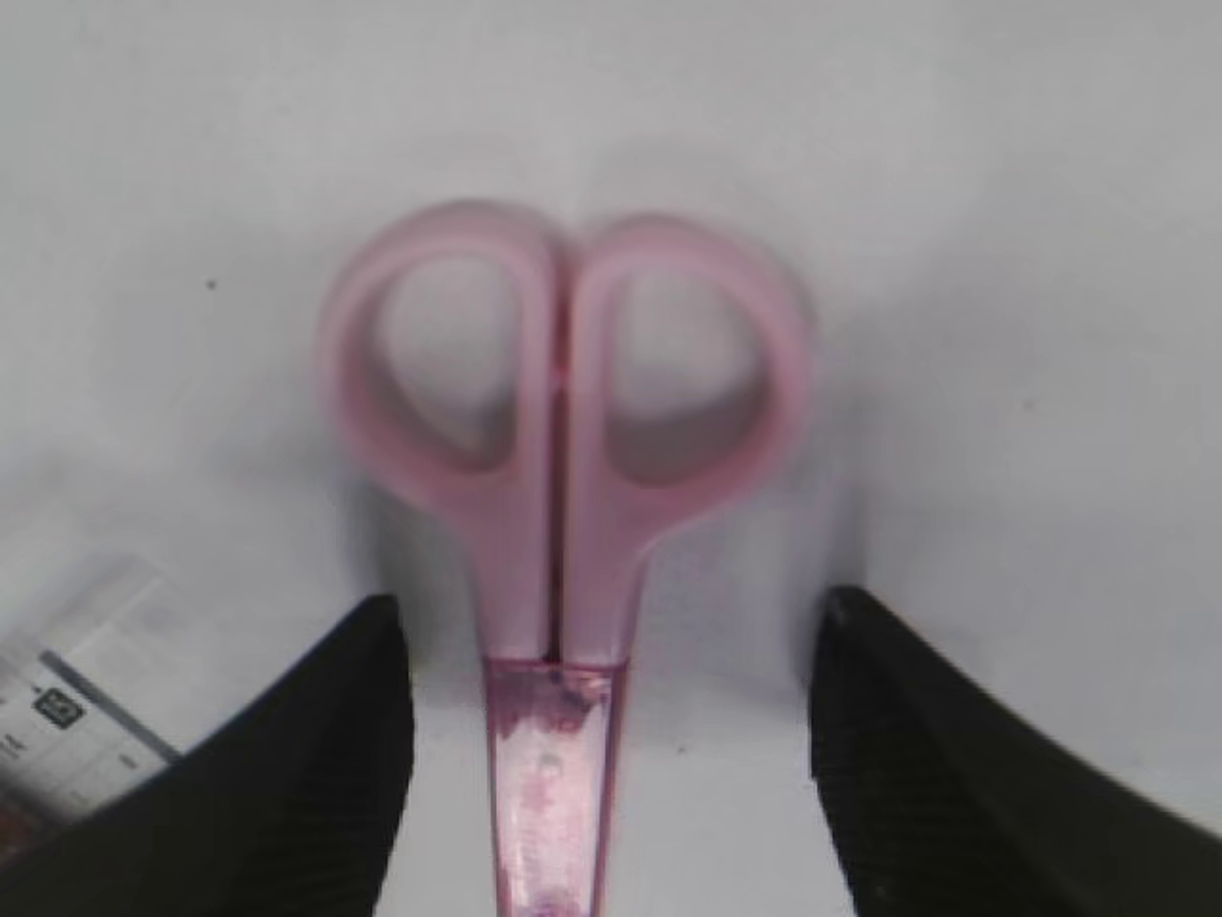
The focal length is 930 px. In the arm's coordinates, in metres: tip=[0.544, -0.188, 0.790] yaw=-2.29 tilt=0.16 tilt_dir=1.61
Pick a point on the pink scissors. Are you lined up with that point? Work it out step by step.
Pink scissors: pixel (564, 518)
Going straight down, the gripper lands at: (606, 620)
Offset right in the picture ≈ -0.005 m
Offset up in the picture ≈ 0.016 m
Picture right, in the arm's axes = (cos(yaw), sin(yaw)) = (cos(-2.29), sin(-2.29)) = (-0.659, -0.752)
Picture up, in the arm's axes = (-sin(yaw), cos(yaw)) = (0.752, -0.659)
Move = offset right × picture right + offset up × picture up = -0.005 × (-0.659, -0.752) + 0.016 × (0.752, -0.659) = (0.015, -0.007) m
Target = tip + move = (0.544, -0.188) + (0.015, -0.007) = (0.559, -0.195) m
Distance to move = √(0.015² + (-0.007)²) = 0.017 m
Lined up (within 0.02 m)? 0.017 < 0.02, so yes
